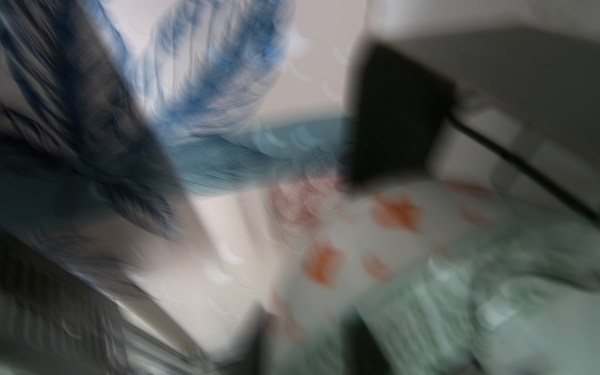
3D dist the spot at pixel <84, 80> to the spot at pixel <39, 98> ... 4 centimeters
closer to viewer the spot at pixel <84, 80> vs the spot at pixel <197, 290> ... the spot at pixel <84, 80>
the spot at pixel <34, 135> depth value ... 23 centimeters
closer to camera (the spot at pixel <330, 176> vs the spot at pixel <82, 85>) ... the spot at pixel <82, 85>
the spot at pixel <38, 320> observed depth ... 22 centimeters
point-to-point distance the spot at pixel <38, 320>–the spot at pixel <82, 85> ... 20 centimeters
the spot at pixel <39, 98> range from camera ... 21 centimeters
